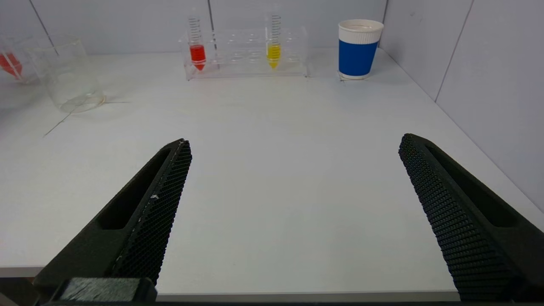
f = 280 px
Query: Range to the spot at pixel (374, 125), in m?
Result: 0.393
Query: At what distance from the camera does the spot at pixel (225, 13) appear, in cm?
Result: 62.8
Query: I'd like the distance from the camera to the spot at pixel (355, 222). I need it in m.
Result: 0.262
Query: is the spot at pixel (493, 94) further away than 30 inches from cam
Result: No.
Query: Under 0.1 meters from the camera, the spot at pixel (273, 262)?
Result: No.
